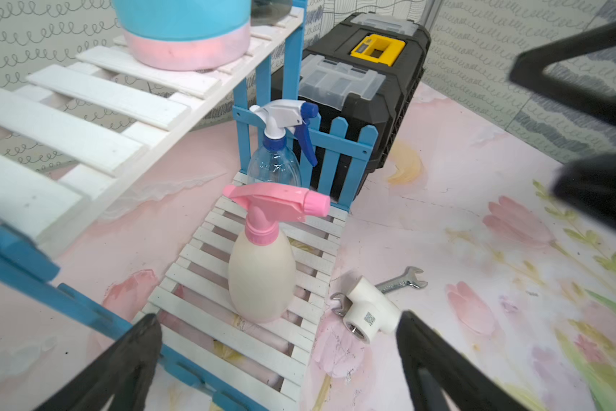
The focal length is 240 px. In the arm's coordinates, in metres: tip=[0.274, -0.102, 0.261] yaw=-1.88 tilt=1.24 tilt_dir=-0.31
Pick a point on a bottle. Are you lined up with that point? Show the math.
Bottle: pixel (262, 262)
Where the gripper would land if lowered vertically: (280, 397)
Offset right in the picture ≈ -0.015 m
Offset up in the picture ≈ 0.082 m
Picture right, in the arm's axes = (cos(yaw), sin(yaw)) = (cos(-1.88), sin(-1.88)) = (-0.304, -0.953)
Picture up, in the arm's axes = (-sin(yaw), cos(yaw)) = (0.953, -0.304)
Move = offset right * picture right + offset up * picture up = -0.015 * (-0.304, -0.953) + 0.082 * (0.953, -0.304) = (0.083, -0.011) m
New position = tip + move = (0.274, -0.102) + (0.083, -0.011) = (0.357, -0.113) m
Distance to move = sqrt(0.083^2 + (-0.011)^2) = 0.084 m
Lined up (within 0.02 m)? 0.084 >= 0.02, so no
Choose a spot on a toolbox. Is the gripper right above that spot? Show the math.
Toolbox: pixel (361, 70)
Where the gripper would land if lowered vertically: (280, 397)
Offset right in the picture ≈ 0.131 m
Offset up in the picture ≈ 0.356 m
Picture right, in the arm's axes = (cos(yaw), sin(yaw)) = (cos(-1.88), sin(-1.88)) = (-0.304, -0.953)
Picture up, in the arm's axes = (-sin(yaw), cos(yaw)) = (0.953, -0.304)
Move = offset right * picture right + offset up * picture up = 0.131 * (-0.304, -0.953) + 0.356 * (0.953, -0.304) = (0.299, -0.233) m
New position = tip + move = (0.274, -0.102) + (0.299, -0.233) = (0.573, -0.335) m
Distance to move = sqrt(0.299^2 + (-0.233)^2) = 0.379 m
Lined up (within 0.02 m)? 0.379 >= 0.02, so no
